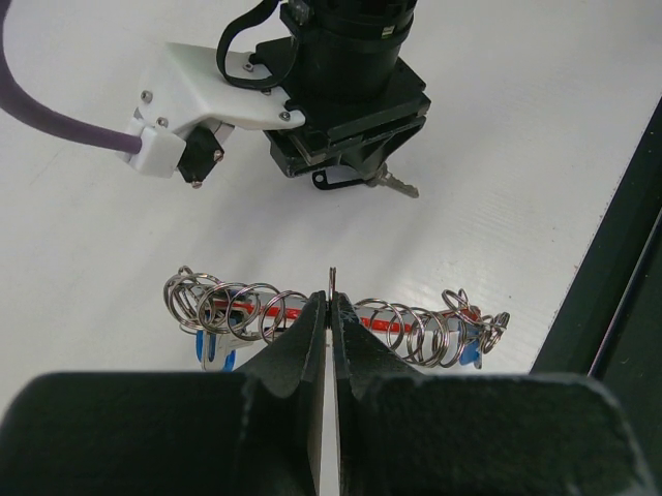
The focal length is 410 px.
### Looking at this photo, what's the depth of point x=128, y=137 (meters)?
Approx. 0.186 meters

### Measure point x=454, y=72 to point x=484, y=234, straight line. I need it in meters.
Approx. 0.156 meters

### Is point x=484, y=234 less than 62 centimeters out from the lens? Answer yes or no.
Yes

